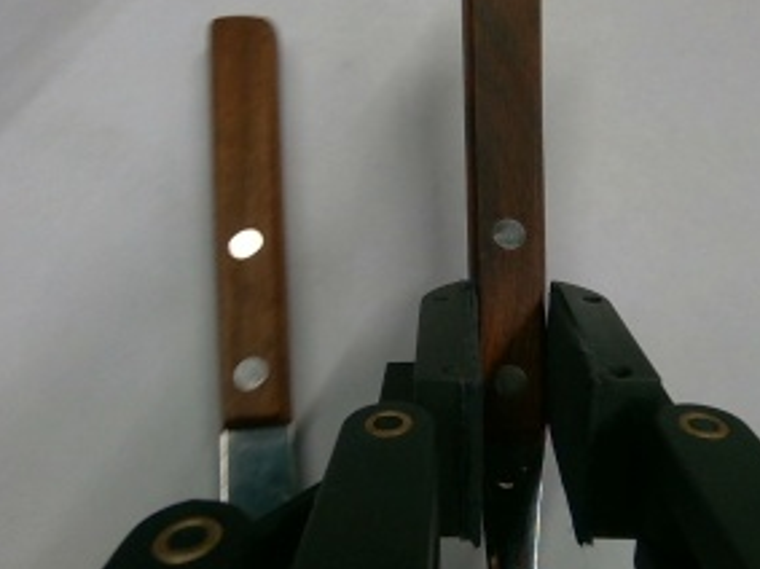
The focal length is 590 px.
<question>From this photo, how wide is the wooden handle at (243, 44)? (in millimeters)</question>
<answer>I'd estimate 13 mm.</answer>
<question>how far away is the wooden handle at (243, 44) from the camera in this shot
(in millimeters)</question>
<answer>Estimated at 138 mm.</answer>
